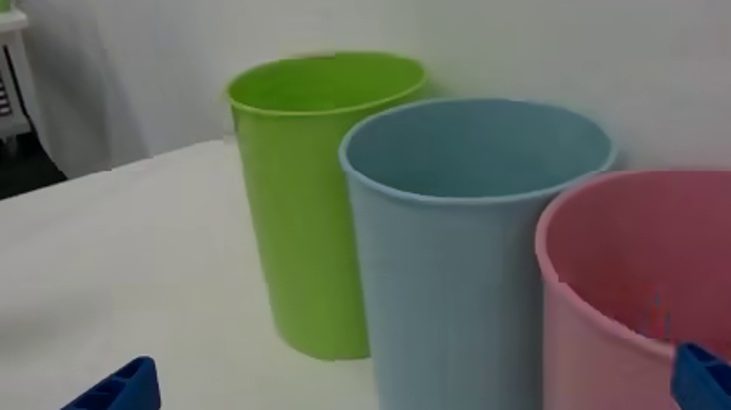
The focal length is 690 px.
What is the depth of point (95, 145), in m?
2.112
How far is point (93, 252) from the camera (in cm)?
76.7
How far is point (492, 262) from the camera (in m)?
0.360
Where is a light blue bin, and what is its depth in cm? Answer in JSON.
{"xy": [444, 218], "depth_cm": 35.1}
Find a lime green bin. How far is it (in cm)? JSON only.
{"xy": [288, 129], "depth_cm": 48.5}
